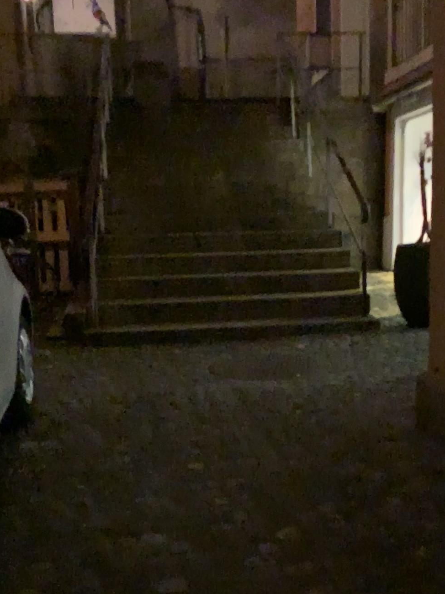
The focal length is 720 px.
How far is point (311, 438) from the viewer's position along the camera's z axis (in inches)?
132

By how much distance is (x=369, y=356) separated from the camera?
187 inches

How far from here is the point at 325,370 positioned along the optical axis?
4.49 metres

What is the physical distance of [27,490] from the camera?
2.95m

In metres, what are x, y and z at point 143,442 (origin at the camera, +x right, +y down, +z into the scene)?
(-0.37, 0.69, 3.39)

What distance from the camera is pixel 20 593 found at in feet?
7.24

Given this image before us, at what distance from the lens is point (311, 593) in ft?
7.05

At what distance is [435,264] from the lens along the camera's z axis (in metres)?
3.38

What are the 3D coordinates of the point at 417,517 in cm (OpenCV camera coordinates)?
(71, 81, 259)

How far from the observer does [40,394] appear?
4.16m

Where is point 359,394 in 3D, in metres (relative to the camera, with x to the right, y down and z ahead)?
(0.76, 0.54, 3.97)

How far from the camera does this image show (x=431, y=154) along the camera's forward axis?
3377mm

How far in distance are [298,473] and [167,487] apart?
55 centimetres
